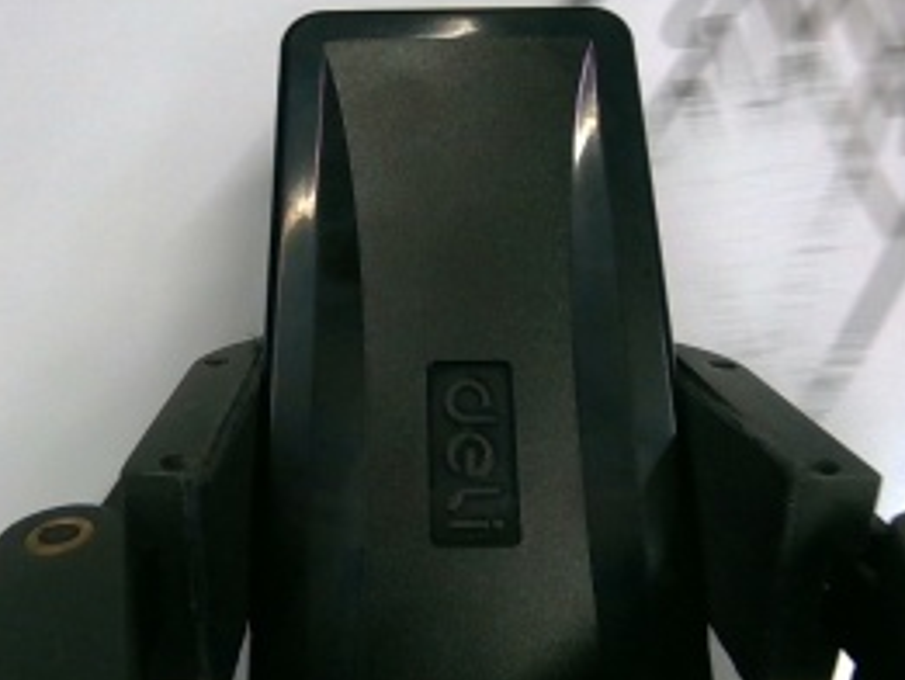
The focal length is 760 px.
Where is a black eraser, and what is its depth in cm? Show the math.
Position in the image: (466, 366)
Edges: (268, 388), (670, 388)
Apparent size = 670 - 268 = 402 px
Physical size: about 4.3 cm
Depth = focal length * physical size / apparent size = 760 * 4.3 / 402 = 8.1 cm
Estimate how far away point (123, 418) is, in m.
0.131
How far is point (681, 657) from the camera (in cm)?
7.3
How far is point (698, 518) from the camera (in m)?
0.078
